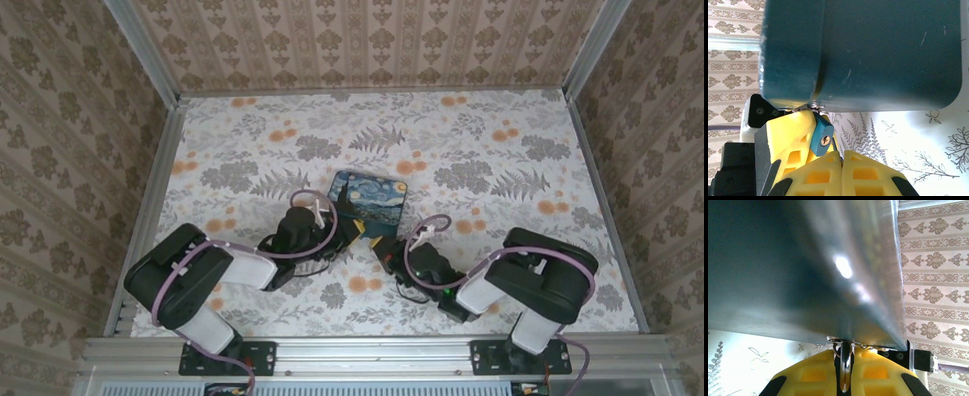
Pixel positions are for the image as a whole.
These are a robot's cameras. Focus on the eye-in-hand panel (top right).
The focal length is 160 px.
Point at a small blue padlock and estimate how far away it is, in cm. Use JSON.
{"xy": [821, 136], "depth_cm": 10.8}
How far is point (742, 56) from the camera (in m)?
0.728
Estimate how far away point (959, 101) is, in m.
0.084
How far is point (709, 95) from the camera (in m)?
0.637
